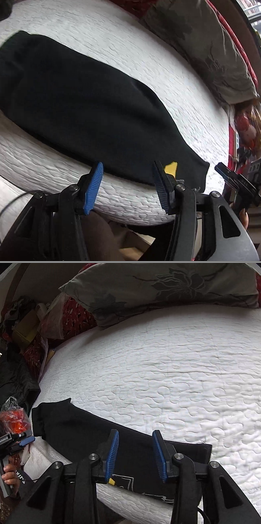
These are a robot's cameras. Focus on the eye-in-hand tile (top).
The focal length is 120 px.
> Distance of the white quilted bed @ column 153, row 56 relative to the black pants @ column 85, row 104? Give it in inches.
9.1 inches
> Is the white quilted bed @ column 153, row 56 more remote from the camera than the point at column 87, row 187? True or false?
True
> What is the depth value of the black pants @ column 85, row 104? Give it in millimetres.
156 millimetres
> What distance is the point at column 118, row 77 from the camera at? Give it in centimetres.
19.0 centimetres
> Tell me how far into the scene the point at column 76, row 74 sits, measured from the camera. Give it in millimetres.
154 millimetres
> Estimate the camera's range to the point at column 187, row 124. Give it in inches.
11.7 inches
